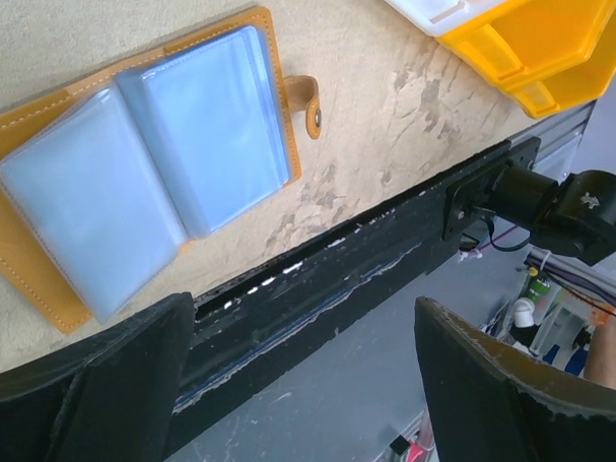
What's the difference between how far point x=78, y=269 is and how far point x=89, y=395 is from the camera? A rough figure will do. 4in
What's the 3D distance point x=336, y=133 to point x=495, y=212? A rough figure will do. 11in
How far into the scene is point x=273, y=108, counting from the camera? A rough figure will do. 9in
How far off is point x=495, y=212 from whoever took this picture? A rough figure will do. 19in
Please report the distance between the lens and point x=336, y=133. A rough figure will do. 12in
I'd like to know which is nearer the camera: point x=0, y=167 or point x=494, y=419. Point x=494, y=419
